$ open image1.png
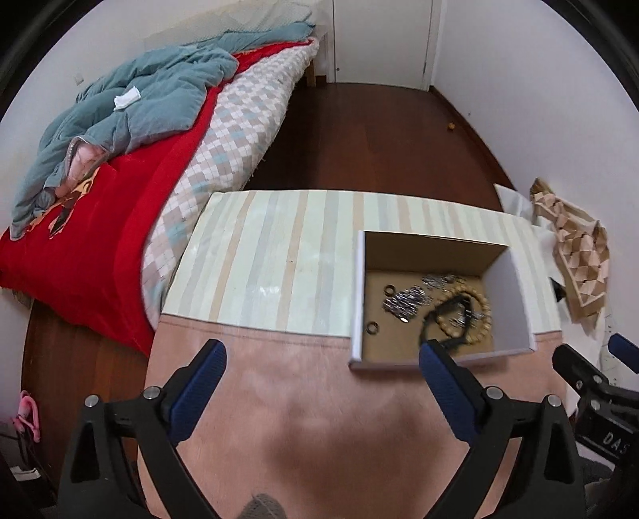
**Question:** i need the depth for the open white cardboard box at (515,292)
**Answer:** 7.9 inches

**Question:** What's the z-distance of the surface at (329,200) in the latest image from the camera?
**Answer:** 13.5 inches

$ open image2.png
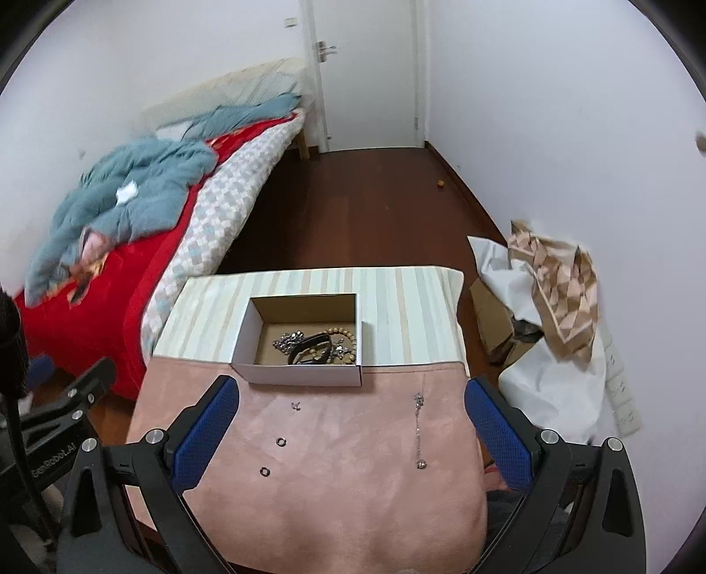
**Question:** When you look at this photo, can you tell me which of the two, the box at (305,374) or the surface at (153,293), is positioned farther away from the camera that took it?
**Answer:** The surface at (153,293)

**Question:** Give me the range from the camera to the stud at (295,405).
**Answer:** 14.6 inches

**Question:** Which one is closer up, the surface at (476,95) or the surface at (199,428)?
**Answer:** The surface at (199,428)

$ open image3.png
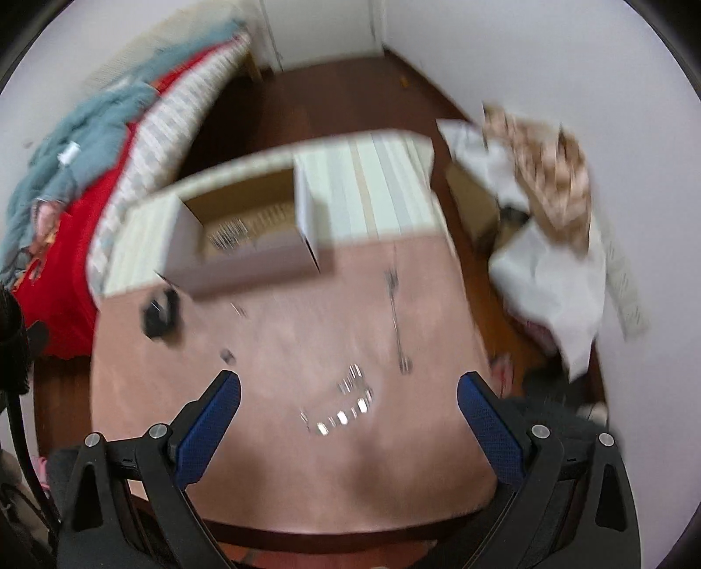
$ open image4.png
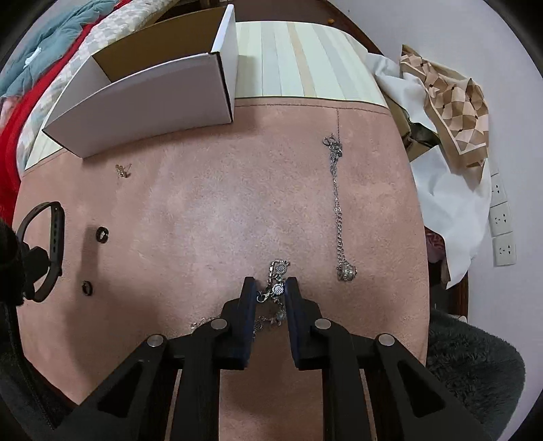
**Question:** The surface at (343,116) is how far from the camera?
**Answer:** 6.2 inches

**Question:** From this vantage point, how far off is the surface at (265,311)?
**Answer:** 5.0 inches

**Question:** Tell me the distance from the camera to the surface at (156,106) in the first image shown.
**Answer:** 14.9 inches

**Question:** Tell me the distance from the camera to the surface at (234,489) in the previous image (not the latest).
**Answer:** 8.7 inches

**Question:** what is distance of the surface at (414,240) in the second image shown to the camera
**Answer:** 50.8 inches

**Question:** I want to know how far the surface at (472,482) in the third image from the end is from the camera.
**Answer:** 10.8 inches

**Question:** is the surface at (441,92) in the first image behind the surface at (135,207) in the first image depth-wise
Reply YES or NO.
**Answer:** YES

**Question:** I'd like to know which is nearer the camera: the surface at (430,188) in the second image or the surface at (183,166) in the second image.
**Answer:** The surface at (183,166) in the second image

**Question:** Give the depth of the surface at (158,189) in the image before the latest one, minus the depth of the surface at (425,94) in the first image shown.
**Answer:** -44.6 inches

